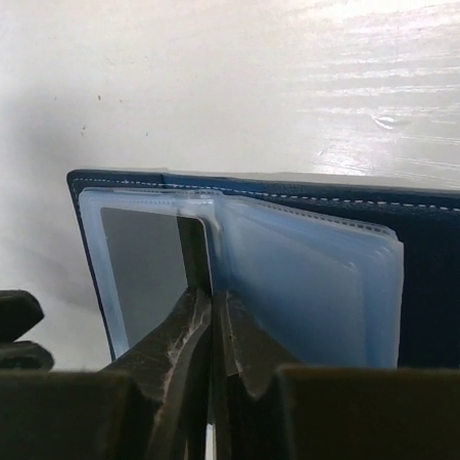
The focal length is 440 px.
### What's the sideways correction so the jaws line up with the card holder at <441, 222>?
2.1 in to the right

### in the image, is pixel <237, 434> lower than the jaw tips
yes

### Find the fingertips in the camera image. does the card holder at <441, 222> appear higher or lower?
higher

